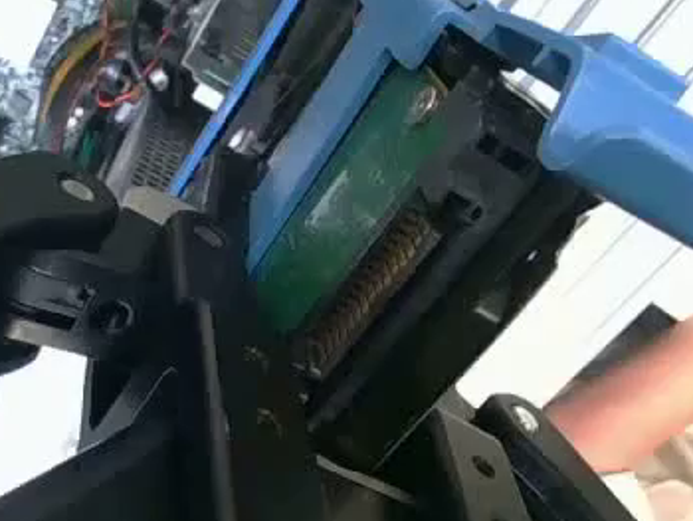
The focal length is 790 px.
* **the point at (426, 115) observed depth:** 4.3 in
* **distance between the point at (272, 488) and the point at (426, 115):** 2.2 in
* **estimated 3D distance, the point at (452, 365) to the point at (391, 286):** 0.5 in
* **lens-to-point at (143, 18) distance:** 14.1 in
